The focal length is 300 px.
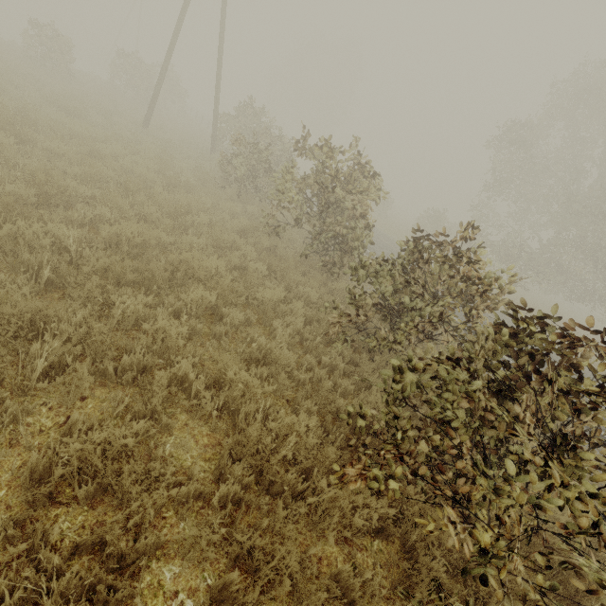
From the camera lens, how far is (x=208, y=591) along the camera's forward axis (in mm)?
2318

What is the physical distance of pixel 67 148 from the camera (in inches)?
305

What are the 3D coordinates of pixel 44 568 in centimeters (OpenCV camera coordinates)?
(-166, 171, 195)

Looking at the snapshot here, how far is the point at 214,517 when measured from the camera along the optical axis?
2.73 m

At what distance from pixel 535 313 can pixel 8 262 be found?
71.0 ft

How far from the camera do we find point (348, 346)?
5695 mm

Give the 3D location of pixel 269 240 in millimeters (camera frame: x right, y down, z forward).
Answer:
(-952, -1783, 8578)

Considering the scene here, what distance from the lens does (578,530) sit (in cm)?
202

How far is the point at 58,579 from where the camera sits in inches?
79.3

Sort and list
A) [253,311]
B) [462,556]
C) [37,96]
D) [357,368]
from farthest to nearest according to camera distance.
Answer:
[37,96] > [253,311] > [357,368] > [462,556]

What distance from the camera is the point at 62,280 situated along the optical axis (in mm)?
4207

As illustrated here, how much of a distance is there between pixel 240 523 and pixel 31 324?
3074 mm

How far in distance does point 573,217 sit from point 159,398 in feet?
79.7

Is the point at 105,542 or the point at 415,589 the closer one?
the point at 105,542

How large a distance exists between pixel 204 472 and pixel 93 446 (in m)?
1.10

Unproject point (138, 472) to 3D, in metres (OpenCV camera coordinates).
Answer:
(-1.31, 1.34, 2.41)

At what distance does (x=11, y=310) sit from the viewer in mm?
3039

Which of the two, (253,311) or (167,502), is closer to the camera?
(167,502)

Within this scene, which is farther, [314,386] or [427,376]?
[314,386]

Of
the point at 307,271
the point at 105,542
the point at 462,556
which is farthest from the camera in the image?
the point at 307,271

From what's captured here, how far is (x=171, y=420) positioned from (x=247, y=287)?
10.7 ft

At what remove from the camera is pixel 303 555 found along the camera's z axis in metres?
2.59
